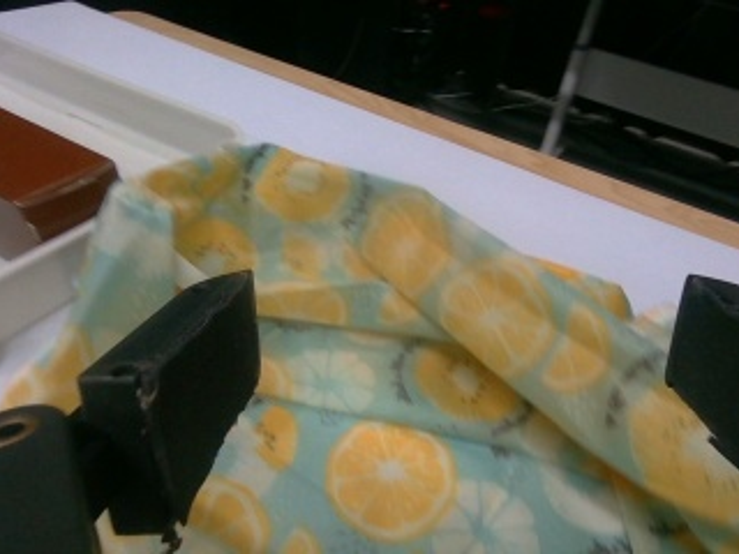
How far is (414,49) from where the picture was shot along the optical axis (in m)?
1.802

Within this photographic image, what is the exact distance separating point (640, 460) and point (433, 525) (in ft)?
0.268

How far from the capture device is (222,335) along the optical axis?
81mm

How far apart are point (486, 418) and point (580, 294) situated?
7.2cm

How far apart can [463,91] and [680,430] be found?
202.2 centimetres

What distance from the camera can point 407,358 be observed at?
0.788 ft

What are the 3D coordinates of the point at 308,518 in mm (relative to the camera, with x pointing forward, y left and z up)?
(188, 22, -90)

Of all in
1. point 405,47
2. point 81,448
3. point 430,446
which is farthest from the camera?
point 405,47

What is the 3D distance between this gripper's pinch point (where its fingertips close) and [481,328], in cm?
9.3

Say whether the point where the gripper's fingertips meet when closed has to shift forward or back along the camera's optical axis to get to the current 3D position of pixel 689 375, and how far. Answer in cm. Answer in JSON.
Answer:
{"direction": "back", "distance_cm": 2.7}

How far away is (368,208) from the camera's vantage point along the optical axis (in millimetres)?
244

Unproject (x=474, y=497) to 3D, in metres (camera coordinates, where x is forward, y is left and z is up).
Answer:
(0.200, -0.043, -0.089)

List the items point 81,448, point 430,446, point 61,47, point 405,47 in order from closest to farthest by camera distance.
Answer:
point 81,448, point 430,446, point 61,47, point 405,47

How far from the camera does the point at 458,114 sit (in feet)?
6.213

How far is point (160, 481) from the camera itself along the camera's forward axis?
0.067m

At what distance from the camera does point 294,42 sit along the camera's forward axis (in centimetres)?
168.6

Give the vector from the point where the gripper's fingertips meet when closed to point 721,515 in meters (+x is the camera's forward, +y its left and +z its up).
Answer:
(0.027, -0.085, -0.064)

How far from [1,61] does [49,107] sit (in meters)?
0.058

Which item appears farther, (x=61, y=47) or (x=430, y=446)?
(x=61, y=47)

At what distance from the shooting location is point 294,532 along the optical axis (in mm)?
184

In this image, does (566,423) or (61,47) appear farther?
(61,47)

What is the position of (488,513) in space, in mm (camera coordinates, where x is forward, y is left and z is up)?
(196, -48, -94)

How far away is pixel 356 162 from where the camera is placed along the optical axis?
385mm

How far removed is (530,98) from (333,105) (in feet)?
5.733

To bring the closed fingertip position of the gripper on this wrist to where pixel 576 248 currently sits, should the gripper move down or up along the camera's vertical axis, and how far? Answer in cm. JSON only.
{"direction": "up", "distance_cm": 2.6}

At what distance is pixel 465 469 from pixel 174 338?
16.9 cm

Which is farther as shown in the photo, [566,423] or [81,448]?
[566,423]
